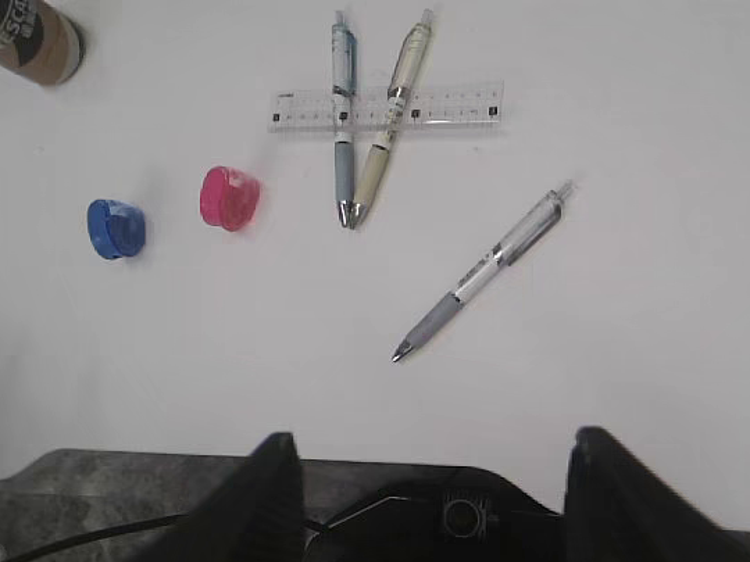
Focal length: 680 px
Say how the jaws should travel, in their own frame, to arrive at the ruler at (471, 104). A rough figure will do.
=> 32 millimetres right, 13 millimetres up and 330 millimetres forward
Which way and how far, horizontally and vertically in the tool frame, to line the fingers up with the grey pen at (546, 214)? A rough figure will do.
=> 72 millimetres right and 41 millimetres down
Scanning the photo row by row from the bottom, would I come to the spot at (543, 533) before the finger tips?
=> yes
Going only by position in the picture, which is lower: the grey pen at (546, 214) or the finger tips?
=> the finger tips
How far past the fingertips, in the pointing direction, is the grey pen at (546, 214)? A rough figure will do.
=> 277 millimetres
